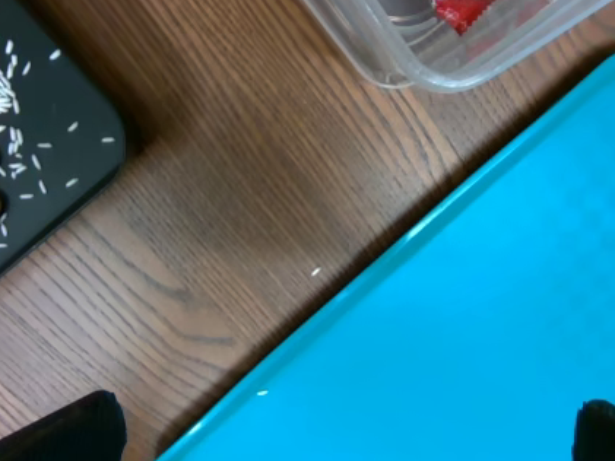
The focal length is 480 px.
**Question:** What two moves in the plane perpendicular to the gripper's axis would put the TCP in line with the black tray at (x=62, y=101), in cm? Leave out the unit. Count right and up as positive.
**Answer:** (-13.9, 3.7)

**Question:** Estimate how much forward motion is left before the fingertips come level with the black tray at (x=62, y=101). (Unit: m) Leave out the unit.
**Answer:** 0.164

